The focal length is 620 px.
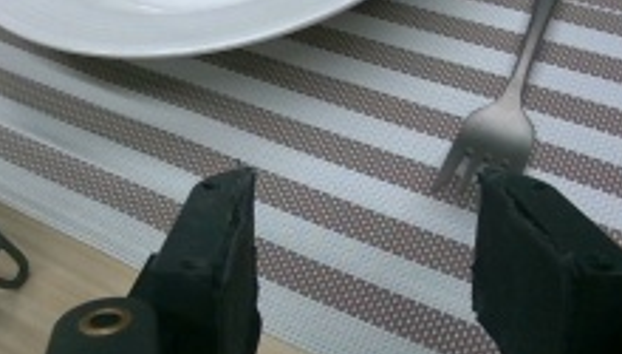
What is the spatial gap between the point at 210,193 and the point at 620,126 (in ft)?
0.522

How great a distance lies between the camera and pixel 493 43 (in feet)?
0.739

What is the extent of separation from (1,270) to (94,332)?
151mm

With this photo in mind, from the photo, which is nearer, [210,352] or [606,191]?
[210,352]

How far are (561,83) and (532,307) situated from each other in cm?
15.1

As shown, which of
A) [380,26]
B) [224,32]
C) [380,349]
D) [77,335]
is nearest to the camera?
[77,335]

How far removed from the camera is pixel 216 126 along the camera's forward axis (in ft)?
0.717

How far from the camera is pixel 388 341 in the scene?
170 mm

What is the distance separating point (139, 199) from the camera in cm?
20.5

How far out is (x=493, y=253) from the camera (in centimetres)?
9.5

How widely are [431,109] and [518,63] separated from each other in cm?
3.5

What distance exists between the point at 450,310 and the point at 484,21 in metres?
0.116

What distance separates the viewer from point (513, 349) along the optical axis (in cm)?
8.8

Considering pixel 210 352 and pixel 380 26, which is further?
pixel 380 26

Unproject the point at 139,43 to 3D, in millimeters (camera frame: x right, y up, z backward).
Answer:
(-54, 42, -194)

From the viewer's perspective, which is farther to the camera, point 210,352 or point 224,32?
point 224,32

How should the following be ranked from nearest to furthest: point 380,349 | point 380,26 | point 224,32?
1. point 380,349
2. point 224,32
3. point 380,26

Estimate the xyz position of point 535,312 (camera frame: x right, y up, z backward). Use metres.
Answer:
(0.030, -0.018, -0.081)

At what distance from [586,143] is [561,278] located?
0.140 metres

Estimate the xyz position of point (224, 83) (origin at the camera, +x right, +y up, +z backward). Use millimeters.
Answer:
(-32, 35, -229)

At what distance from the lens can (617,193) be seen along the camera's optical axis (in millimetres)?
187

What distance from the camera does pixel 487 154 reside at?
0.196 m

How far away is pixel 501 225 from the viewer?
0.092 meters
